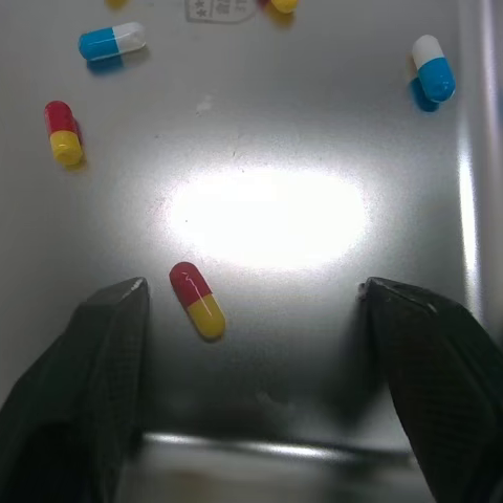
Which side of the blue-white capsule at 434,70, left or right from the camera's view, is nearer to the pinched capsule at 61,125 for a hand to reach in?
left
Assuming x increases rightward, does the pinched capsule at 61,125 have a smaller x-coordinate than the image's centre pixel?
yes
